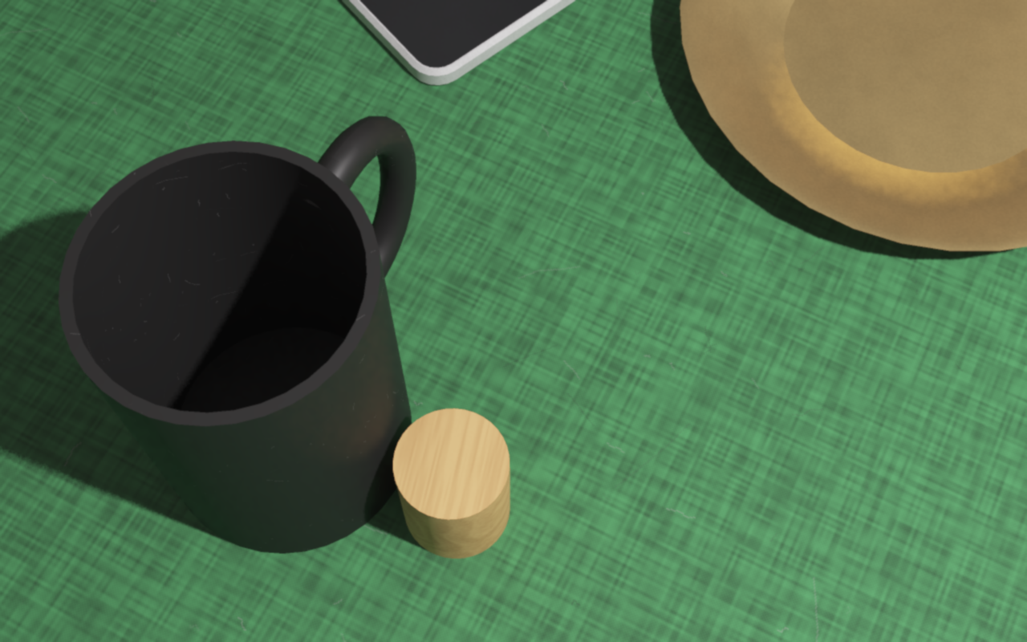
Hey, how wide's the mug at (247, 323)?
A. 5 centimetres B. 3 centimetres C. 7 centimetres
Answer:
C. 7 centimetres
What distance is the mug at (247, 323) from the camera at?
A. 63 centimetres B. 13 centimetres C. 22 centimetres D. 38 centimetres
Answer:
D. 38 centimetres
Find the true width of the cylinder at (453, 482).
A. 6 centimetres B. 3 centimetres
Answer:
B. 3 centimetres
